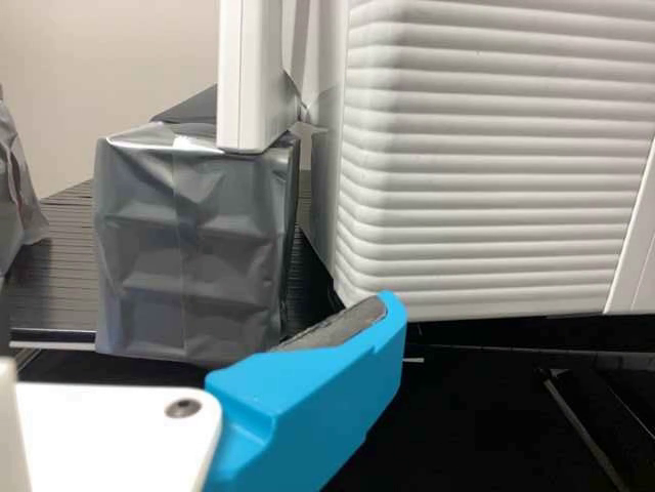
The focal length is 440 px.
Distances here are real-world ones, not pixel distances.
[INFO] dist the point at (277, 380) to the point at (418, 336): 206 millimetres
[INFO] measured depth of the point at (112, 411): 63 millimetres
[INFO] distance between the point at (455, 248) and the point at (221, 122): 111 millimetres
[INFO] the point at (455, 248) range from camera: 192 millimetres
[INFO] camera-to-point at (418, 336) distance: 268 millimetres
